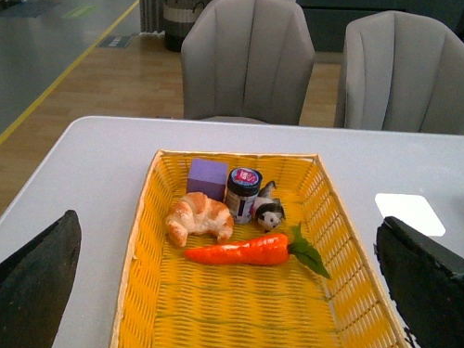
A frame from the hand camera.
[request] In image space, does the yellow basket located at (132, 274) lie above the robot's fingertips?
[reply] No.
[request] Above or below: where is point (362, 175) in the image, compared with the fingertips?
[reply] Above.
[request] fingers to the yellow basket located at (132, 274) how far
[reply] 33.3 cm.
